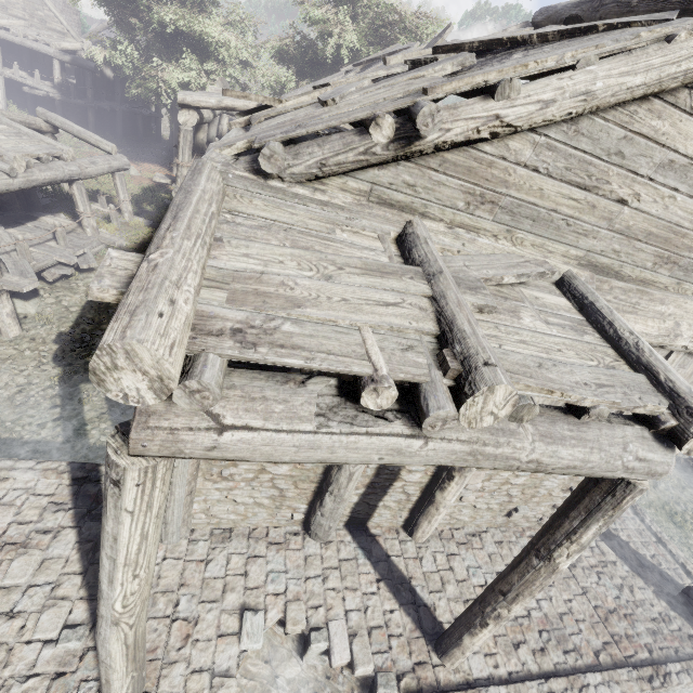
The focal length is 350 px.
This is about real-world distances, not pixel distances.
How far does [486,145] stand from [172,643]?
738 cm

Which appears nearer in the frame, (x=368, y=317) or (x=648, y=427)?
(x=368, y=317)

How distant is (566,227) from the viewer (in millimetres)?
4203

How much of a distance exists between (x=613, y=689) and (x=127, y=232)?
18276 mm

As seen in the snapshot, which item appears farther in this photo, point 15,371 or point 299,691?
point 15,371

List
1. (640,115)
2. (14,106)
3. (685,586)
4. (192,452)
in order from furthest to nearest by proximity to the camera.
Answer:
(14,106) → (685,586) → (640,115) → (192,452)

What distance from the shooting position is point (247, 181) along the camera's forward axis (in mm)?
3330

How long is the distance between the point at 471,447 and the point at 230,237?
2517 millimetres

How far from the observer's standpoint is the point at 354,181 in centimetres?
358

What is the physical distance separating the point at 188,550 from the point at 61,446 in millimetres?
4403

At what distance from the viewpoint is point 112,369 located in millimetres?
1759

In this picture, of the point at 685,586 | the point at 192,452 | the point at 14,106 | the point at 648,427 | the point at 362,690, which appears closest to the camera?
the point at 192,452

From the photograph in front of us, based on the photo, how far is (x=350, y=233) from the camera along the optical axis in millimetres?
3600

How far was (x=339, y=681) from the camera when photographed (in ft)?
17.7

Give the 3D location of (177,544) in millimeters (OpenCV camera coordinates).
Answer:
(-2871, 3348, 5871)

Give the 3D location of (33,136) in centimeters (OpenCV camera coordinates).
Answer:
(-951, -635, 1051)

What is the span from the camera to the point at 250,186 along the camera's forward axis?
3338 mm

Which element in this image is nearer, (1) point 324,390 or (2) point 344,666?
(1) point 324,390

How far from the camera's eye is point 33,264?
9.84m

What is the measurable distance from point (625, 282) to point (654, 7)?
3.15 m

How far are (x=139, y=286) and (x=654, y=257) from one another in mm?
5996

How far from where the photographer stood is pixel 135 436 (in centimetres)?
197

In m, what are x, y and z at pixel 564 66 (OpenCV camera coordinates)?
(2.04, -2.62, 3.24)
